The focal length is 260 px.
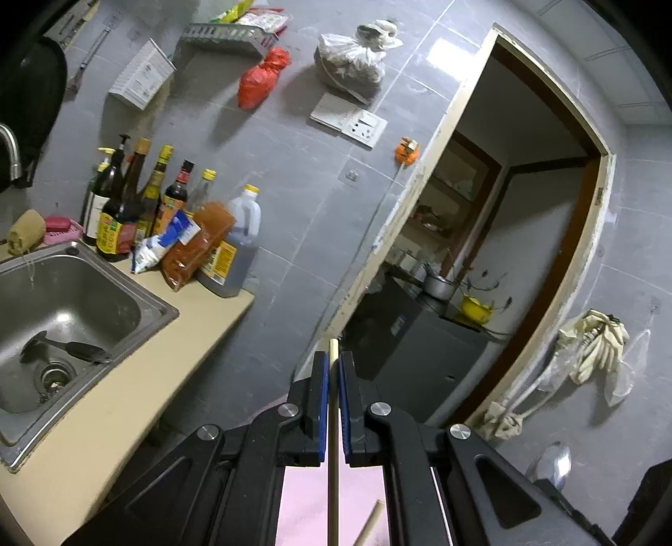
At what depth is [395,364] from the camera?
1.128 meters

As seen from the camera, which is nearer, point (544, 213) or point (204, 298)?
point (204, 298)

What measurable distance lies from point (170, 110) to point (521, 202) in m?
1.911

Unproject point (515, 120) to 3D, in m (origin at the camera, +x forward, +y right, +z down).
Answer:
(1.229, 1.372, -1.285)

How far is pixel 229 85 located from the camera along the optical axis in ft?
1.589

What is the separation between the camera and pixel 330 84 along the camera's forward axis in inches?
18.57

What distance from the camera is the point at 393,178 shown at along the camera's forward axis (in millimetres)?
571

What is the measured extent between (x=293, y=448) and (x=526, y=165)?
211.4 cm

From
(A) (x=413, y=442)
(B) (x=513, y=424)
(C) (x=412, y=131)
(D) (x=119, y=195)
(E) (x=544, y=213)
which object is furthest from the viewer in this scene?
(E) (x=544, y=213)

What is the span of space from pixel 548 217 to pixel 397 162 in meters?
1.154

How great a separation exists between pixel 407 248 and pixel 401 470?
6.616 feet

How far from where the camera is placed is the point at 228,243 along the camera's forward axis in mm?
517

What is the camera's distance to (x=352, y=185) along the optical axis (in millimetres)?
576

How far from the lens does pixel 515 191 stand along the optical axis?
1409 mm

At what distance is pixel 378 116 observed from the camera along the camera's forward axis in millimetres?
517

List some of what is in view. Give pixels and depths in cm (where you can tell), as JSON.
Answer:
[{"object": "single pale chopstick", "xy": [333, 441]}, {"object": "pink cloth", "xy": [303, 504], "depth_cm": 22.1}, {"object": "doorway", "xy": [504, 235], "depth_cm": 140.4}, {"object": "sink", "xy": [84, 294]}, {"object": "table", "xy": [126, 403], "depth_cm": 21.1}, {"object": "dark utensil", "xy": [69, 347]}]

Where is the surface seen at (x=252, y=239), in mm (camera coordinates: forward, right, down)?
(539, -173, -117)

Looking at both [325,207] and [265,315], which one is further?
[265,315]
